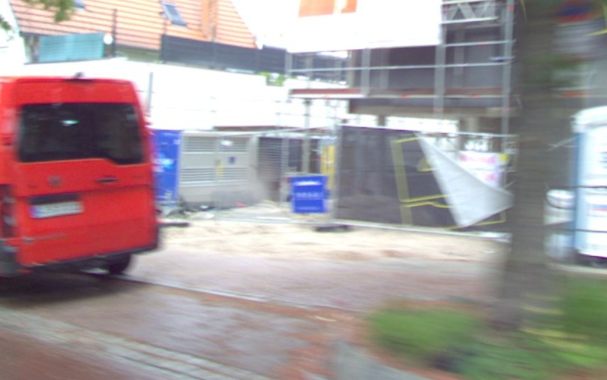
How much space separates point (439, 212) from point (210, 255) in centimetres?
438

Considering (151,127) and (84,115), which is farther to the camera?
(151,127)

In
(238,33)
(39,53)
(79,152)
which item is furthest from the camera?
(238,33)

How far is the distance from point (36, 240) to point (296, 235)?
639 centimetres

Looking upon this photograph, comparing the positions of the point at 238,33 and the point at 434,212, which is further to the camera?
the point at 238,33

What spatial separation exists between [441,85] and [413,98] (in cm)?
73

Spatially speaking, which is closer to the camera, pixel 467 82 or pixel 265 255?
pixel 265 255

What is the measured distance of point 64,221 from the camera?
8.22m

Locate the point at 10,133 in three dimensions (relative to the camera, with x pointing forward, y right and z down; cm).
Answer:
(784, -303, -58)

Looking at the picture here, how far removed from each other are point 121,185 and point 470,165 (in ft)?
23.1

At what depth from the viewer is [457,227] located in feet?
44.7

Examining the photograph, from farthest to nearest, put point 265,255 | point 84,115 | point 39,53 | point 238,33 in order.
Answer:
1. point 238,33
2. point 39,53
3. point 265,255
4. point 84,115

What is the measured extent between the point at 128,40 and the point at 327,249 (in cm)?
1912

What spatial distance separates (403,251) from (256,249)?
2357 mm

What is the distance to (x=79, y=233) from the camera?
329 inches

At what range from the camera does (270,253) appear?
11808mm

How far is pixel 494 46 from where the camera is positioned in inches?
634

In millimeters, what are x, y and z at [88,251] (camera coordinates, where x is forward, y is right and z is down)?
(8426, -2366, 648)

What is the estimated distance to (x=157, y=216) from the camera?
9.13 meters

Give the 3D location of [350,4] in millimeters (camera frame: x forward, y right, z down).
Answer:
(17460, 1127, -4250)

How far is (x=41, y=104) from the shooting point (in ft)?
26.6

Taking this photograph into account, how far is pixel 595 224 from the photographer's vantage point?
10.8 metres

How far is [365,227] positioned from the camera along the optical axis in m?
14.2
